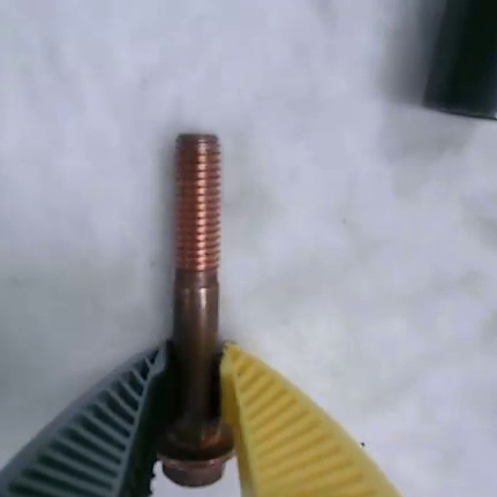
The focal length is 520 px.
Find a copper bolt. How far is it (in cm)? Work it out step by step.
Pixel: (196, 443)
Edge pixels: (193, 486), (213, 135)
Size in pixels = √((213 − 193)² + (486 − 135)²) = 352 px
Physical size ≈ 7.6 cm
Distance from the camera = focal length × physical size ÷ size in pixels = 520 × 7.6 ÷ 352 = 11.2 cm
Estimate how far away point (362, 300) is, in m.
0.116
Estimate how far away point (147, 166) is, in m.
0.107
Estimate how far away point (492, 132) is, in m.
0.103
